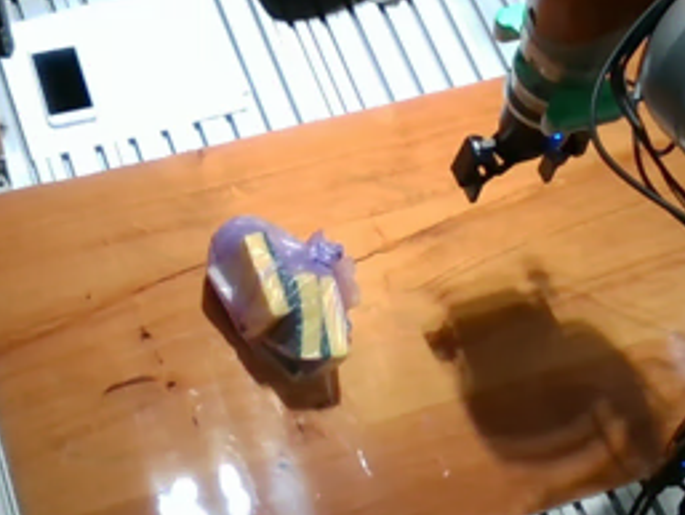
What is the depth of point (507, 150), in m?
1.256
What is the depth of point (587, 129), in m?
1.272
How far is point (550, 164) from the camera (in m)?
1.337
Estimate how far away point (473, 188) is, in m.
1.312
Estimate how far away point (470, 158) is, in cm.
125.7
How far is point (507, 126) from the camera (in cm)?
123.0
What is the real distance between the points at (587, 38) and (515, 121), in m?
0.173
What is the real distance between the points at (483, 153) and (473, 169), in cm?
2.8
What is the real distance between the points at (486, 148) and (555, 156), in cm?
9.6
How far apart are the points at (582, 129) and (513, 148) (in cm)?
8.4
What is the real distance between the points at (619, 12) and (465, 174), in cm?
30.1
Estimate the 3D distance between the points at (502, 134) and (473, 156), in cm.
3.7
